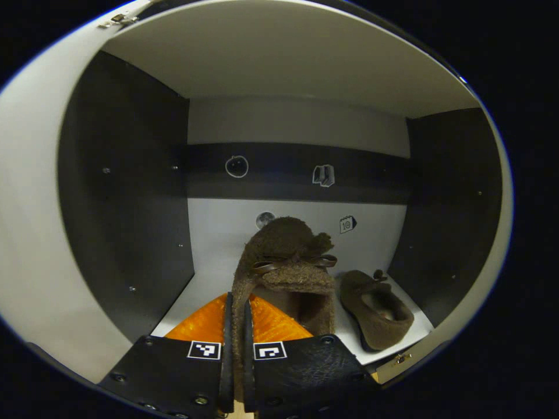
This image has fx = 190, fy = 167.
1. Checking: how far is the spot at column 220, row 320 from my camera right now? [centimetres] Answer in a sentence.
From the viewpoint of this photo, the spot at column 220, row 320 is 8.9 cm away.
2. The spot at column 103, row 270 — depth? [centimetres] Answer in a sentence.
Seen from the camera, the spot at column 103, row 270 lies at a depth of 10.3 cm.
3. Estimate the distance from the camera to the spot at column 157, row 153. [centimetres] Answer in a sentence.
The spot at column 157, row 153 lies at roughly 19.0 cm from the camera.
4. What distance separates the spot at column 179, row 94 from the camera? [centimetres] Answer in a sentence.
The spot at column 179, row 94 is at a depth of 21.3 cm.
